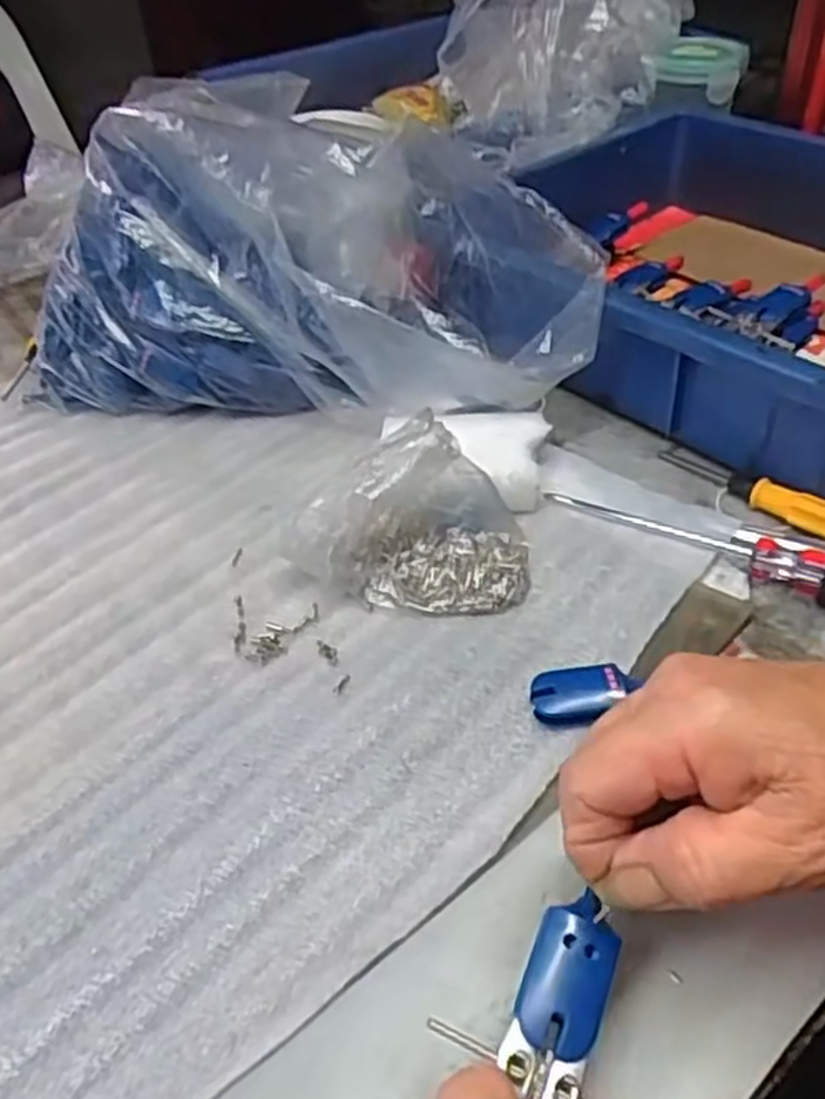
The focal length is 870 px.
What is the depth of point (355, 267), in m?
0.415
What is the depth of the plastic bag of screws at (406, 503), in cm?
37.8
